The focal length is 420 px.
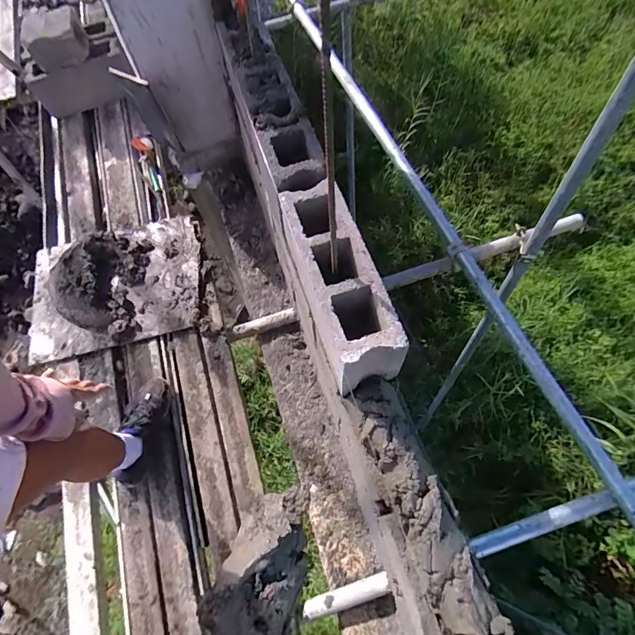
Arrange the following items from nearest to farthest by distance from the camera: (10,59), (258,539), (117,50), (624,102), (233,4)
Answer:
(258,539)
(624,102)
(233,4)
(117,50)
(10,59)

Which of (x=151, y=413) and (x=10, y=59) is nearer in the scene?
(x=151, y=413)

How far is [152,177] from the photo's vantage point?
1605mm

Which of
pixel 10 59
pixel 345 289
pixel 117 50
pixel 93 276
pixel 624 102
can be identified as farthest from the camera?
pixel 10 59

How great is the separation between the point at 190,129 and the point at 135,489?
1203mm

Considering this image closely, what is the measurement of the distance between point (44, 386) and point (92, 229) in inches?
42.53

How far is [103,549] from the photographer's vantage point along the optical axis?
3.402 feet

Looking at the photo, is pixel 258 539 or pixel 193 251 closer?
pixel 258 539

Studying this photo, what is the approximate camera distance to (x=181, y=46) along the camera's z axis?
1.29 meters

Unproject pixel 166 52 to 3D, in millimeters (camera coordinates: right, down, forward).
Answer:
(-468, -828, 1298)

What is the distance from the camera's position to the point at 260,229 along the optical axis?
5.142 feet

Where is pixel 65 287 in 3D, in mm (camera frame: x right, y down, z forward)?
(-765, -93, 1274)

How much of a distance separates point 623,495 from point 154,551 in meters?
1.15

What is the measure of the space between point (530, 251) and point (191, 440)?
3.955 ft

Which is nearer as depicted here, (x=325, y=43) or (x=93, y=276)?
(x=93, y=276)

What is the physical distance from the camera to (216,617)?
0.50m

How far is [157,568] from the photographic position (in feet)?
3.36

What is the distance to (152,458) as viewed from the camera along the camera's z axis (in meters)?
1.12

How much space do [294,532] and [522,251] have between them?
1.19m

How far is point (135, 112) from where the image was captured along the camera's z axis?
175.6 cm

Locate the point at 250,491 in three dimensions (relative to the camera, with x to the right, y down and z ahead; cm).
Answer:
(-17.0, 44.8, 107.2)

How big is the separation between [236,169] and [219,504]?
3.927 ft

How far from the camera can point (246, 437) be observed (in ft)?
3.76
